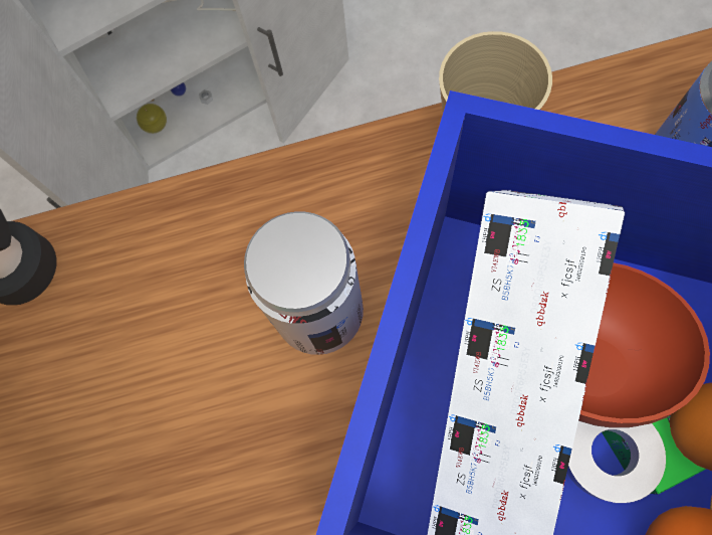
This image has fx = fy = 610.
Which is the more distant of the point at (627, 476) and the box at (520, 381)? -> Probably the point at (627, 476).
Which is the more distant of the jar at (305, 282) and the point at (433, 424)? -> Probably the point at (433, 424).
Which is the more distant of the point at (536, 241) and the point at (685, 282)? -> Probably the point at (685, 282).
